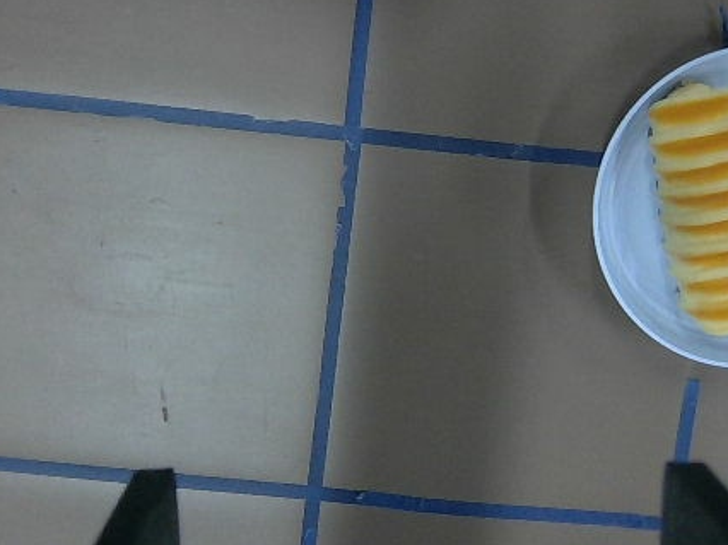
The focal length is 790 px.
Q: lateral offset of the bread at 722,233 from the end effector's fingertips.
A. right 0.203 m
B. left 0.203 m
A
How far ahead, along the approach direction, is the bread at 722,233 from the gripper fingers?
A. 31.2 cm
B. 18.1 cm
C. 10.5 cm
A
